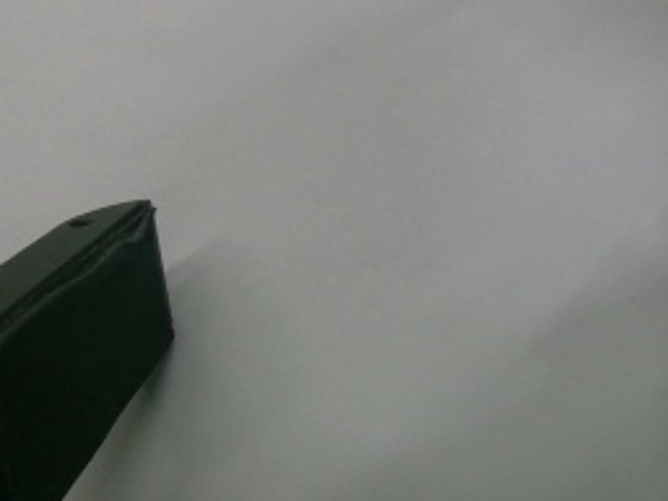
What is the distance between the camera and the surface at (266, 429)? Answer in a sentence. Seen from the camera, the surface at (266, 429) lies at a depth of 84 mm.
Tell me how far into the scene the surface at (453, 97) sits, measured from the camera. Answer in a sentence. The camera's distance to the surface at (453, 97) comes out to 101 mm.
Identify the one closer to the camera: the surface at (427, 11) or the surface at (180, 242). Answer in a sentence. In the comparison between the surface at (427, 11) and the surface at (180, 242), the closer to the camera is the surface at (180, 242).
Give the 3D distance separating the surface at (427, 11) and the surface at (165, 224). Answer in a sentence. The real-world distance between the surface at (427, 11) and the surface at (165, 224) is approximately 69 mm.
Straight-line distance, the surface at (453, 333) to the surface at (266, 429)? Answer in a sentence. The distance separating the surface at (453, 333) and the surface at (266, 429) is roughly 31 mm.
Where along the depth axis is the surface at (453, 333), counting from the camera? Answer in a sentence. Along the camera's viewing axis, the surface at (453, 333) is 86 mm out.
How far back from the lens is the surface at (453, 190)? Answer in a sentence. The surface at (453, 190) is at a depth of 94 mm.
